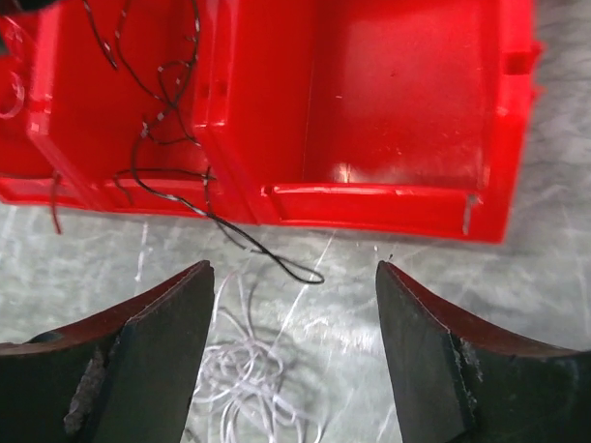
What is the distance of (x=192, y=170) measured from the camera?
0.264m

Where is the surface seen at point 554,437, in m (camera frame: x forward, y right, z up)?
(0.045, 0.032, -0.027)

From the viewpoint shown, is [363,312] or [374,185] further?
[363,312]

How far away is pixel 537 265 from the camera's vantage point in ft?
0.573

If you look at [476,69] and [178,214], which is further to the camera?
[178,214]

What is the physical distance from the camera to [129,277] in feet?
0.948

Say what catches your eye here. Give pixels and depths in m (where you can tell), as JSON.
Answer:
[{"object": "table", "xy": [378, 380], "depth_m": 0.203}, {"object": "white cable", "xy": [248, 375]}]

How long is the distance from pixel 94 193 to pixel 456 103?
22.1 cm

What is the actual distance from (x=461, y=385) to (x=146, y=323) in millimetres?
68

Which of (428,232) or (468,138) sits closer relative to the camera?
(428,232)

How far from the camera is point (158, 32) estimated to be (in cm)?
27.2

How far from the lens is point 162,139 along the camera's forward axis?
0.913 feet

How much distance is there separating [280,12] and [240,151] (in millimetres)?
79

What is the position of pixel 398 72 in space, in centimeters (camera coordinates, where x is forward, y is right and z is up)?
(20.8, 5.7, 8.3)

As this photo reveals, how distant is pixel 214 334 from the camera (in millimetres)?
252

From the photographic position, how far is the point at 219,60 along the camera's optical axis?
16.5 cm

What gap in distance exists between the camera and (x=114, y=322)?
0.087m
